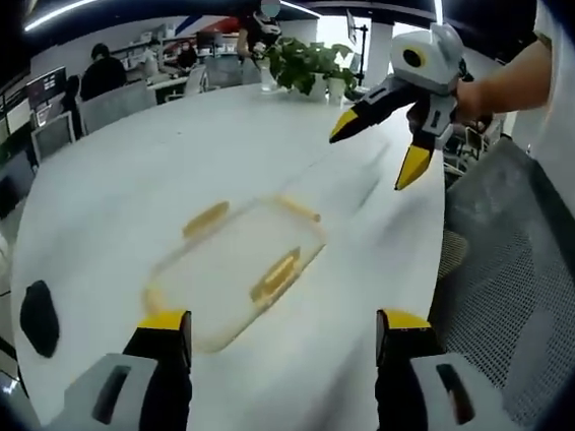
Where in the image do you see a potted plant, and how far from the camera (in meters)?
(305, 67), 0.668 meters

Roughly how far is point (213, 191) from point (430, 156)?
26.9 cm

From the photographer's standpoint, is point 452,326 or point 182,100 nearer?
point 452,326

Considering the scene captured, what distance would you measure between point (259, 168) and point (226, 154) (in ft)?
0.286

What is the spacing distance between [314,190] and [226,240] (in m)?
0.141

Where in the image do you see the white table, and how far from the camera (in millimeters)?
(128, 199), 262 millimeters

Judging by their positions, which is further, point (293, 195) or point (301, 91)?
point (301, 91)

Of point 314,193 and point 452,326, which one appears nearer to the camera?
point 452,326

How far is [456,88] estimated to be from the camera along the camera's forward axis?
0.162 m

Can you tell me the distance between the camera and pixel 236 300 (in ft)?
0.553

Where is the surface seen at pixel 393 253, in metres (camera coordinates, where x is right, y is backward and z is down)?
(0.116, -0.213, 0.042)

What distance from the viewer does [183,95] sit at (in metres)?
2.317

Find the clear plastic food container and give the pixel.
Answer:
[233, 269]

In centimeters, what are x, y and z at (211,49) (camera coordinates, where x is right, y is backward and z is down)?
(-158.5, -321.7, -336.4)

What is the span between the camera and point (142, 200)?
0.860ft

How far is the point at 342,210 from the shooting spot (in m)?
0.265

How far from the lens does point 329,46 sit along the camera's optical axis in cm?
68.1

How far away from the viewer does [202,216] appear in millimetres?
200

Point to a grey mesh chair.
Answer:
(524, 260)

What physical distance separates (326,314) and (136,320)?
16.7 cm

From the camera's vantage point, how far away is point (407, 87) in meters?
0.200
